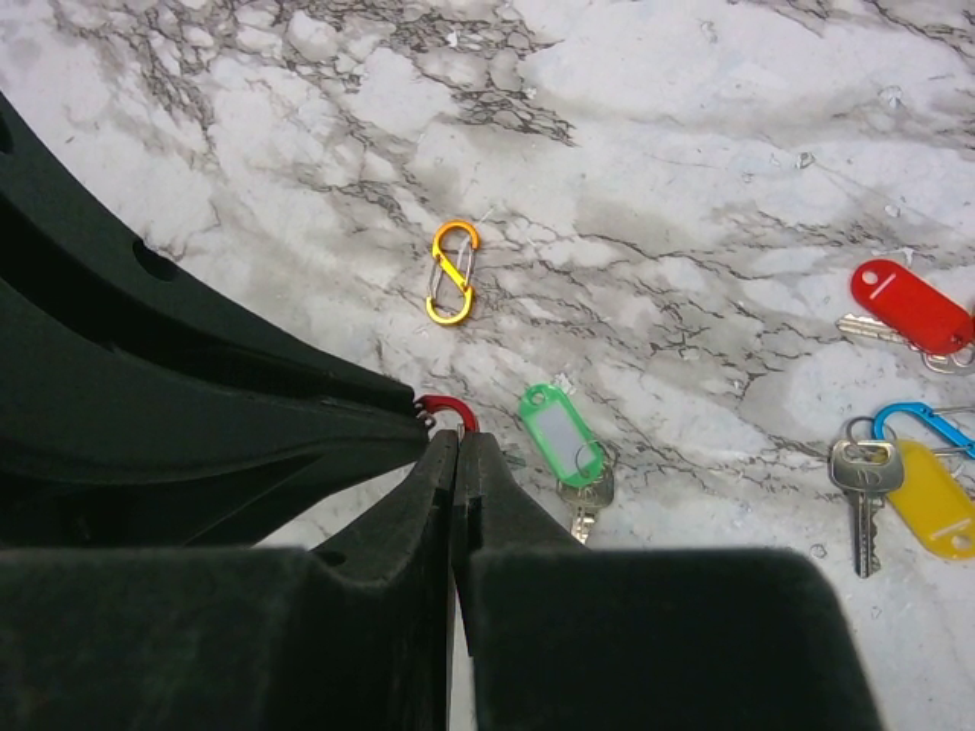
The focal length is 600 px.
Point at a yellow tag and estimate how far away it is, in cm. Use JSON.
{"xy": [933, 503], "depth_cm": 22.1}
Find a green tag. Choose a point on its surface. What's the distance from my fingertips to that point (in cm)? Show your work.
Where the fingertips would meet: at (462, 442), depth ≈ 14.9 cm
Green tag: at (567, 442), depth ≈ 26.0 cm
Forward = object depth − fingertip depth = 26.0 − 14.9 = 11.1 cm
Right of the fingertips ≈ 4.0 cm
Down from the fingertips ≈ 1.4 cm
Total distance = √(forward² + right² + down²) = √(11.1² + 4.0² + 1.4²) = 11.9 cm
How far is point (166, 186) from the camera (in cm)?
33.6
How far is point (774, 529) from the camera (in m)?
0.238
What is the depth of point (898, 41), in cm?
26.1
